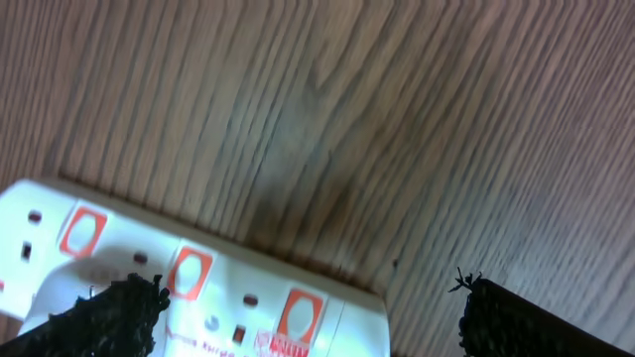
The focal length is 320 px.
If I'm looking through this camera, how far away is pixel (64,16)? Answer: 162 millimeters
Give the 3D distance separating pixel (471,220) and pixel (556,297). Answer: 55 millimeters
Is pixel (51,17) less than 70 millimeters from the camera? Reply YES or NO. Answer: NO
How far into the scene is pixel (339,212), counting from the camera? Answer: 159 millimeters
